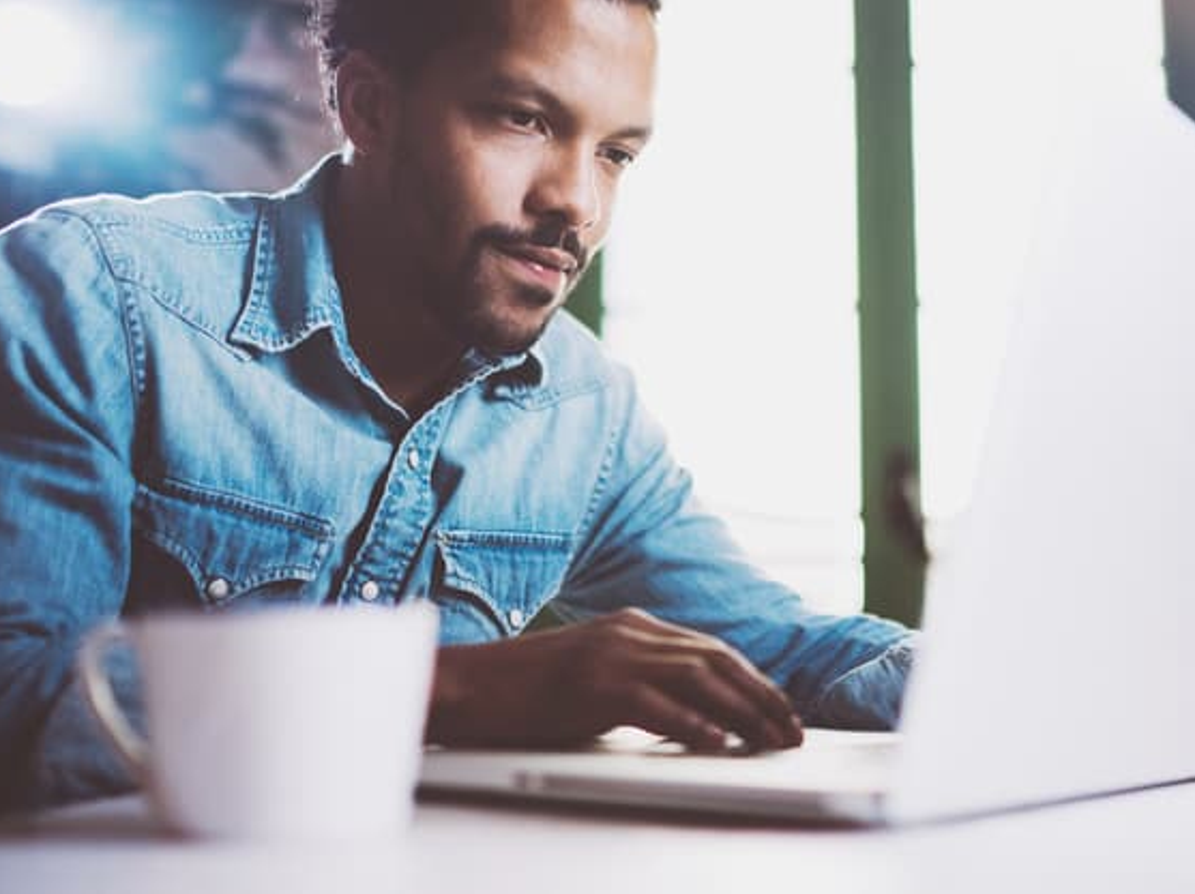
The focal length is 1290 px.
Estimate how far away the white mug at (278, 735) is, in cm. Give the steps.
Edge pixels: (76, 666), (437, 654)
Physical span ≈ 11.8 cm
Apparent span = √((437 - 76)² + (666 - 654)²) = 361 px
Depth = focal length × physical span / apparent span = 1290 × 11.8 / 361 = 42.2 cm
